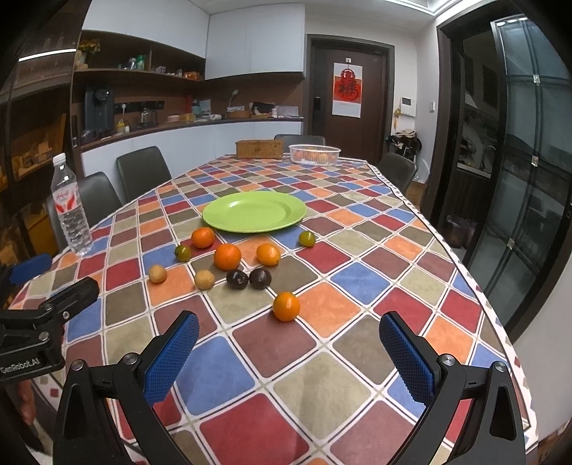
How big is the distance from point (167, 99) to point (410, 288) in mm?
2437

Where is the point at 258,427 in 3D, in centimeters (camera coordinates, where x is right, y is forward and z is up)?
(-2.5, 13.2, -14.6)

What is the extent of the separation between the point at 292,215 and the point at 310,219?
4.3 cm

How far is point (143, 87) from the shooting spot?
120.5 centimetres

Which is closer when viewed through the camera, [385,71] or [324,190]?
[324,190]

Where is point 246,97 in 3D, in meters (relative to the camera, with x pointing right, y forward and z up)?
(-0.467, 1.979, 1.624)

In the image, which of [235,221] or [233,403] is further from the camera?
[235,221]

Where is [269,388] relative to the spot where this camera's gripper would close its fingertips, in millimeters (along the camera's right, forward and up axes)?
(-18, 37, -89)

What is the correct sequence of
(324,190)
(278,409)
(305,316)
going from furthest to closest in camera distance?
1. (324,190)
2. (305,316)
3. (278,409)

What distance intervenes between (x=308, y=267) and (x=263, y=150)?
3.086 ft

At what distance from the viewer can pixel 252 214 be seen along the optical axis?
46.2 centimetres

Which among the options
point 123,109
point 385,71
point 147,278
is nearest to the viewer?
point 147,278

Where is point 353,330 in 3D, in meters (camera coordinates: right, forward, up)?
(0.070, 0.224, -0.092)

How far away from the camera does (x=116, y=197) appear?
0.788m

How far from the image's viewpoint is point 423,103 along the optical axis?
158.4 centimetres

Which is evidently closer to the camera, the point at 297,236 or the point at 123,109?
the point at 297,236

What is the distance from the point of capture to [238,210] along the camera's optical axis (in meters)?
0.479

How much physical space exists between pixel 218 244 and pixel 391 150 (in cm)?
235.9

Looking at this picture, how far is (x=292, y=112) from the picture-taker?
2.010m

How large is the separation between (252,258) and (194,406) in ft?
0.753

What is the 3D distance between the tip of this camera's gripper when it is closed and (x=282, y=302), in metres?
0.103

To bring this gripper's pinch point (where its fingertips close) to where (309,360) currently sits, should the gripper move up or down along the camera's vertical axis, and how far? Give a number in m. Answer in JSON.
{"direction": "down", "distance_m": 0.073}

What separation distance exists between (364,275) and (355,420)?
0.207 metres

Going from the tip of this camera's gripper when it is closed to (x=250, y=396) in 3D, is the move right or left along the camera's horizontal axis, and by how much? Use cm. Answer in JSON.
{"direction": "left", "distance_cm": 3.5}

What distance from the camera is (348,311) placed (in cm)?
24.9

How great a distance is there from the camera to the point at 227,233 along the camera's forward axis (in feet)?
1.304

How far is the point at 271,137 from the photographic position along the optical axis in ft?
6.468
